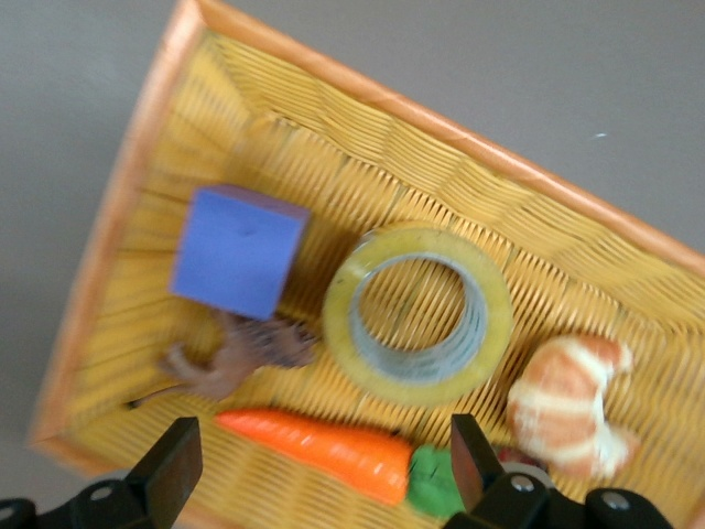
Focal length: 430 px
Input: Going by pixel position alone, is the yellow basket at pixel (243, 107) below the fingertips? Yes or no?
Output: No
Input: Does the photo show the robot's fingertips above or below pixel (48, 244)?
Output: Below
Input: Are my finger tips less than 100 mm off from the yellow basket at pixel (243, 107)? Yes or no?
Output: No
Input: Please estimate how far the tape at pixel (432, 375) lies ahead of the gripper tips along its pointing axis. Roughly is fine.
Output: Approx. 10 cm
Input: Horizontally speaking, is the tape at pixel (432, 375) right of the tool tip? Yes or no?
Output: Yes
